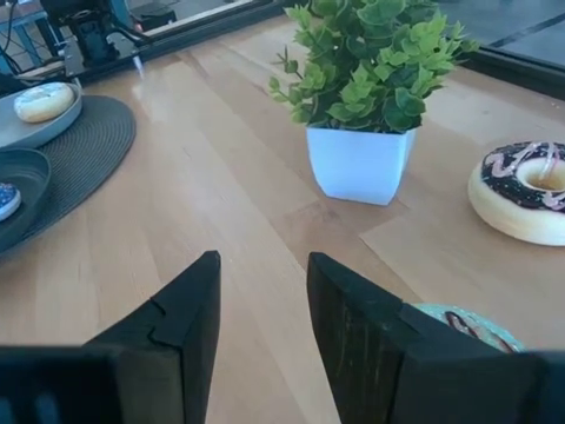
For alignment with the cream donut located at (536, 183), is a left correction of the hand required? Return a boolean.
false

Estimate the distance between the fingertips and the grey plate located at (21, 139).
approximately 44.5 cm

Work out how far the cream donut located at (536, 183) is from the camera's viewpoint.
approximately 24.3 cm

